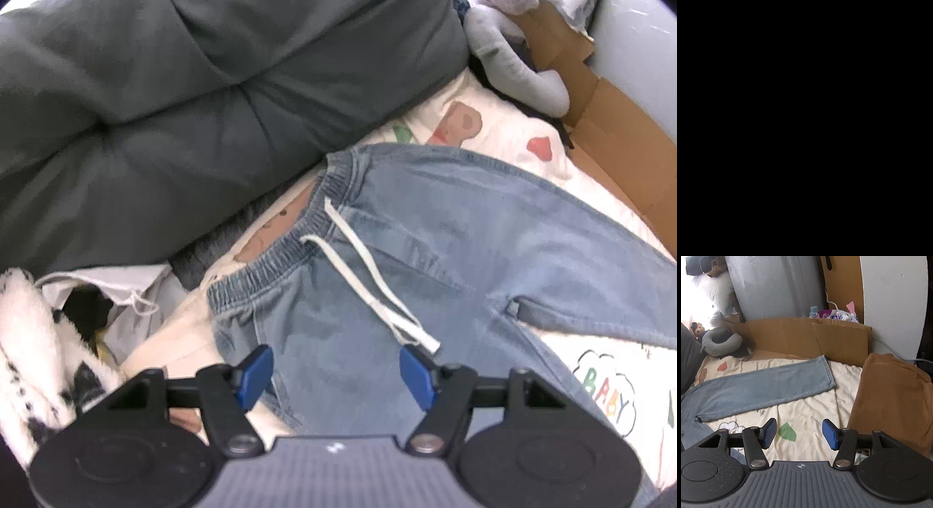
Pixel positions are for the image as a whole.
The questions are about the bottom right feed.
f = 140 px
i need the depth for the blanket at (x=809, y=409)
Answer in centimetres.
51
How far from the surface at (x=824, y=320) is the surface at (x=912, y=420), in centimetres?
53
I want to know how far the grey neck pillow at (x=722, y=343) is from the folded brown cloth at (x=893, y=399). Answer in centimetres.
93
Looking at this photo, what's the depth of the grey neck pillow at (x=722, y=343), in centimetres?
77
